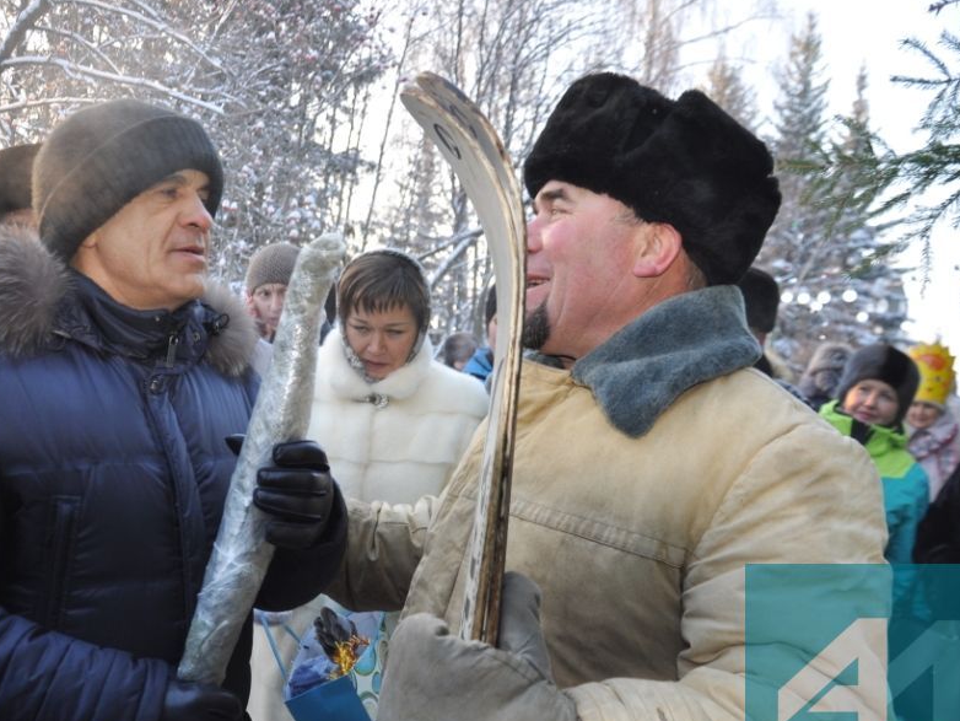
[request] Need depth of the black leather glove at column 294, row 493 from the camera. Give it in metres. Tell me briefly.
[reply] The black leather glove at column 294, row 493 sits about 1.38 metres away.
[request] What's the z-distance of the gray knit hat at column 112, row 165 from the camera? Give it in metres. Tell me briefly.
[reply] The gray knit hat at column 112, row 165 sits about 1.55 metres away.
[request] Work out how far the black fur hat at column 664, row 166 is from the camera's viewpoint. Give it in metres. Tell me briefly.
[reply] Depth: 1.38 metres.
[request] Need depth of pixel column 179, row 588 from the camera. Give it in metres. Tell me briefly.
[reply] I'd estimate 1.47 metres.
[request] Give the depth of pixel column 616, row 124 relative to the camera. Give it in metres. Tell me briefly.
[reply] Estimated at 1.39 metres.
[request] Work out how far pixel column 803, row 514 is from the camera's viewpoint. Give it in metres. Tell me briefly.
[reply] 1.15 metres, roughly.
[request] What depth would a depth sensor at the camera report for pixel column 851, row 554? Give it in metres. Tell me briefly.
[reply] Around 1.13 metres.
